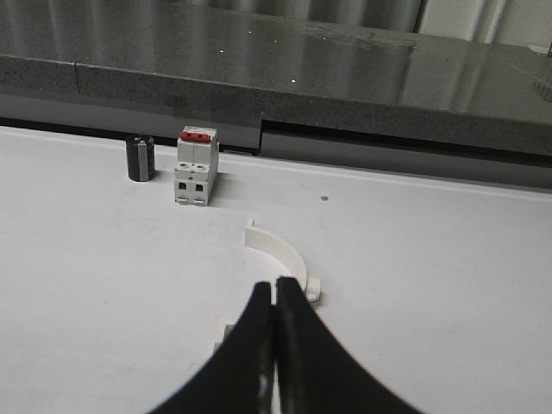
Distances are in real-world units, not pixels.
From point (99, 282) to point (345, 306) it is 7.9 inches.
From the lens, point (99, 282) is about 13.6 inches away.
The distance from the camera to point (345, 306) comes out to 13.8 inches.
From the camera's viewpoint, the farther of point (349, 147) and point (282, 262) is point (349, 147).
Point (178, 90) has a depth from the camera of 20.6 inches.
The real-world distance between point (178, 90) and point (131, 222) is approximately 7.4 inches.
